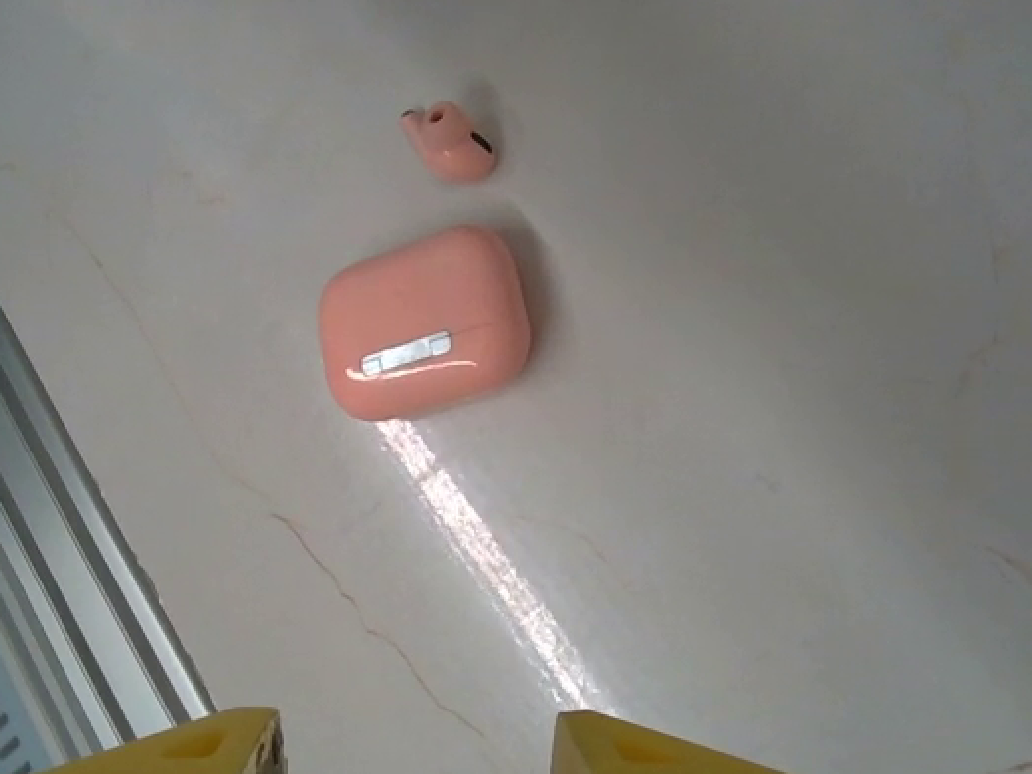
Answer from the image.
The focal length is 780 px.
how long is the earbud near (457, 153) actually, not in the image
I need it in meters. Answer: My estimate is 0.023 m.
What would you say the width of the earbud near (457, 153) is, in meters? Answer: My estimate is 0.015 m.
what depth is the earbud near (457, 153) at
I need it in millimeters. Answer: Looks like 203 mm.
